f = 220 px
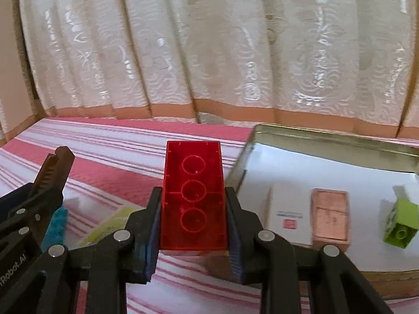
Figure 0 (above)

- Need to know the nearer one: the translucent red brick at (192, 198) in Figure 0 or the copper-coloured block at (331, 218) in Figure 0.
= translucent red brick
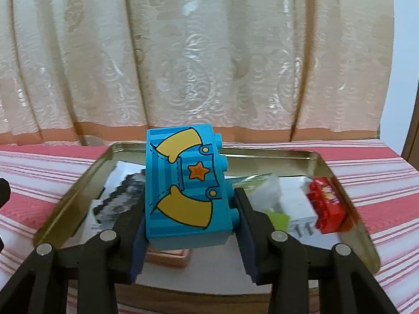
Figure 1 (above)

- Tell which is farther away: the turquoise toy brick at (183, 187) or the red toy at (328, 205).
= red toy
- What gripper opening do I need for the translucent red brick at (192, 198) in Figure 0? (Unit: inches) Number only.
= 1.3
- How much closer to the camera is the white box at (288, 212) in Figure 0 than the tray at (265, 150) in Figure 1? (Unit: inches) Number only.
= 4.1
